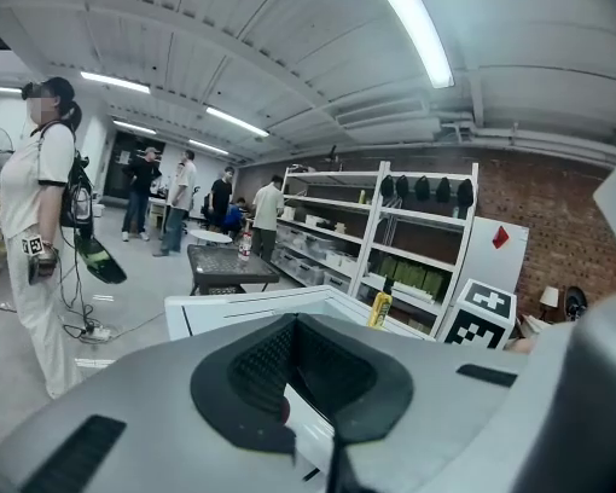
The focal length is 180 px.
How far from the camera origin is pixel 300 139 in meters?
3.704

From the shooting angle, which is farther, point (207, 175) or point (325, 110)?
point (207, 175)

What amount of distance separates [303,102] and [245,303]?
9.636 feet

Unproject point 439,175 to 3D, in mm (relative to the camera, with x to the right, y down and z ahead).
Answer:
(1289, -653, 1497)

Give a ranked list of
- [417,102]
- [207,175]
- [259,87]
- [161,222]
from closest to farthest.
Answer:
[417,102] < [259,87] < [161,222] < [207,175]

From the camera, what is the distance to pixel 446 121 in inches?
62.09

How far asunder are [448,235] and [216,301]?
241.3 centimetres

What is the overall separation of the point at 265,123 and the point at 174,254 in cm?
314.8

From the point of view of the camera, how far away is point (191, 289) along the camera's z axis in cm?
192.3

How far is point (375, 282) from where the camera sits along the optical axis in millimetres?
2018

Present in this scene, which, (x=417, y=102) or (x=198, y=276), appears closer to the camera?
(x=198, y=276)

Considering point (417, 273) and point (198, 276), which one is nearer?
point (198, 276)

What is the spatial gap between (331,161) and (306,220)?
107.0 centimetres

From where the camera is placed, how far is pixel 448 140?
1.766 meters

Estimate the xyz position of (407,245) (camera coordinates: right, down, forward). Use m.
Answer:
(1.322, 0.011, 2.284)

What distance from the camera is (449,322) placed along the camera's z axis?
139.5cm

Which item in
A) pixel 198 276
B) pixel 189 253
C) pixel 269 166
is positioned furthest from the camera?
pixel 269 166

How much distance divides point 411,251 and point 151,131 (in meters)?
6.886

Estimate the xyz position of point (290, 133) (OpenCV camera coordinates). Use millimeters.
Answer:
(-356, -2460, 3504)

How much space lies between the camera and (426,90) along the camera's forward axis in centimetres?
139.7

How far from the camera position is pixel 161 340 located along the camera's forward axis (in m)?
1.108

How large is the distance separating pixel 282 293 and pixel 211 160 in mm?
6487

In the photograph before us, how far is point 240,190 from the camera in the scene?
6.202 m
